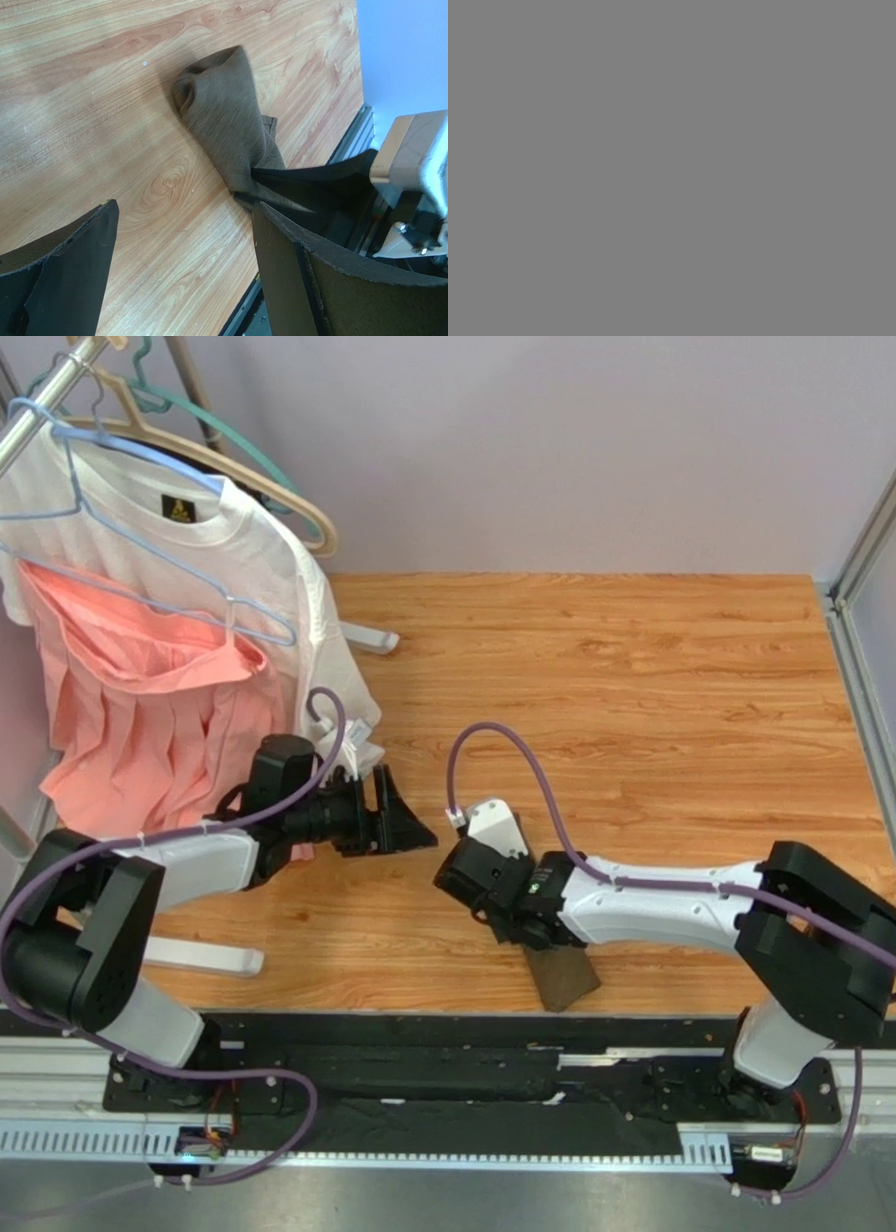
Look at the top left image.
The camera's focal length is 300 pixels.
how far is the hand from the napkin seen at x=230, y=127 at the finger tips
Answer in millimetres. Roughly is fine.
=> 117 mm
